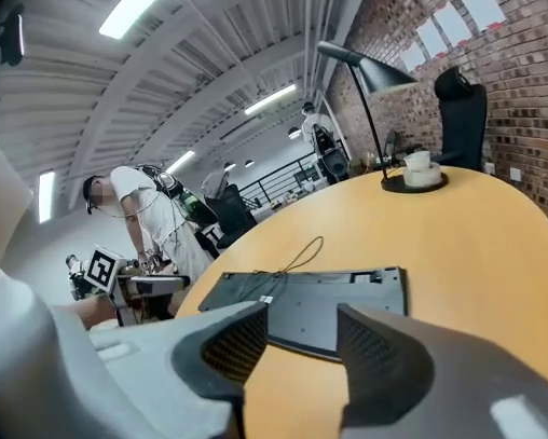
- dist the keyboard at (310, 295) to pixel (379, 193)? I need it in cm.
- Around 42.5 cm.
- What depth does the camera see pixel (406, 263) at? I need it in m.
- Around 0.198 m.
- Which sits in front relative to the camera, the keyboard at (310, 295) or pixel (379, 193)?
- The keyboard at (310, 295).
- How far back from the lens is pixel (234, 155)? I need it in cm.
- Around 511.3 cm.
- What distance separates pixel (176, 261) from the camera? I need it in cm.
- Around 116.6 cm.
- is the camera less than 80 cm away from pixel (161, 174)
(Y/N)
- N.
